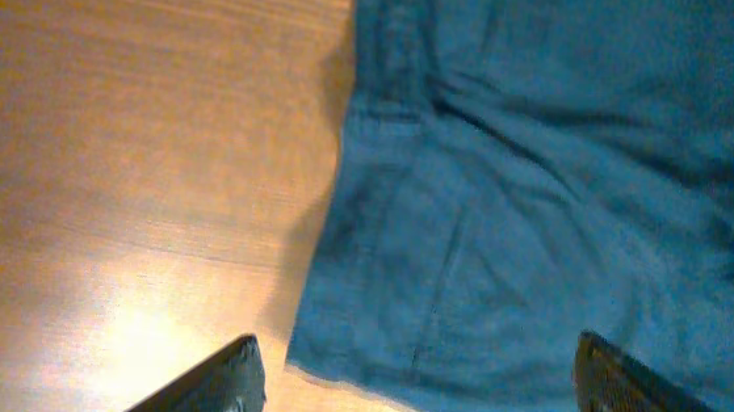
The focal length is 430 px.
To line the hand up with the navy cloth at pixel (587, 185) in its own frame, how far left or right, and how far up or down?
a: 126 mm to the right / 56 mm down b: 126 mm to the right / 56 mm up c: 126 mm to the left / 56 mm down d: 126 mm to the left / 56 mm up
a
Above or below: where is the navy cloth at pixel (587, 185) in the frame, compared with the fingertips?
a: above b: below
a
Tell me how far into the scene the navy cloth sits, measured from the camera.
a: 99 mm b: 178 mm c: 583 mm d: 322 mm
d
